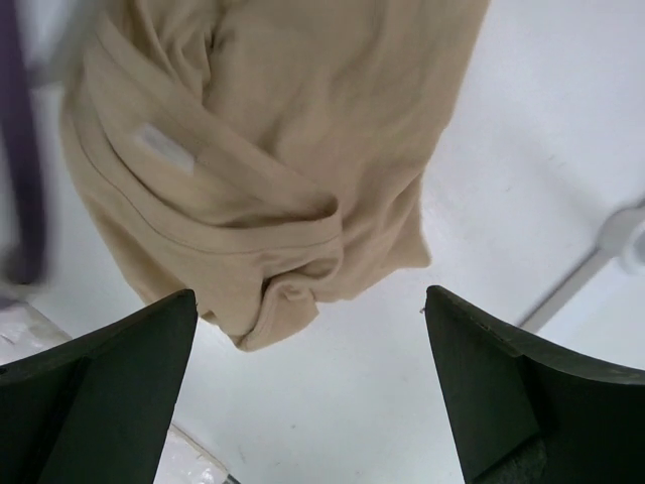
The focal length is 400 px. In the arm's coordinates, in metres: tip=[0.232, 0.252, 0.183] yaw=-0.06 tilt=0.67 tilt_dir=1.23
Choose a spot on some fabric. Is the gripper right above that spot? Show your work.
Fabric: pixel (249, 140)
Where the gripper would land: (283, 242)
Gap right in the picture ≈ -0.017 m
Gap up in the picture ≈ 0.059 m
Picture right, in the arm's axes = (cos(yaw), sin(yaw)) = (cos(-0.06), sin(-0.06)) = (0.998, -0.060)
Picture up, in the arm's axes = (-sin(yaw), cos(yaw)) = (0.060, 0.998)
Move = gap right × picture right + gap up × picture up = -0.017 × (0.998, -0.060) + 0.059 × (0.060, 0.998) = (-0.013, 0.060) m
Target = tip + move = (0.232, 0.252) + (-0.013, 0.060) = (0.219, 0.312) m
Distance to move = √((-0.013)² + 0.060²) = 0.061 m
Lined up (within 0.02 m)? 0.061 ≥ 0.02, so no
